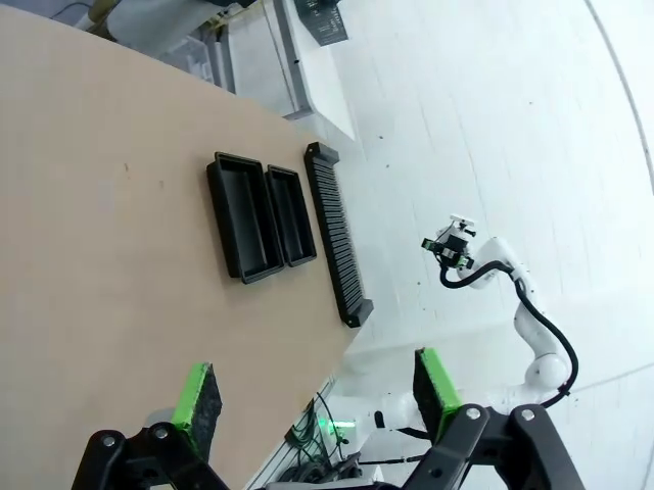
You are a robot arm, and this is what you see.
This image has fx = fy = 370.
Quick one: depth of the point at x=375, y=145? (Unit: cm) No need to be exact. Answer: 206
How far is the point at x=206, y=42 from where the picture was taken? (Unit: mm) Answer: 2279
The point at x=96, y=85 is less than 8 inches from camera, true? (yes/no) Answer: No.
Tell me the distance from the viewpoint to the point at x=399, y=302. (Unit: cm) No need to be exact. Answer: 205
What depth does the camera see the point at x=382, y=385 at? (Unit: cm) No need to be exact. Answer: 211
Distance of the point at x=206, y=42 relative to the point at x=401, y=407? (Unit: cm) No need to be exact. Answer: 258
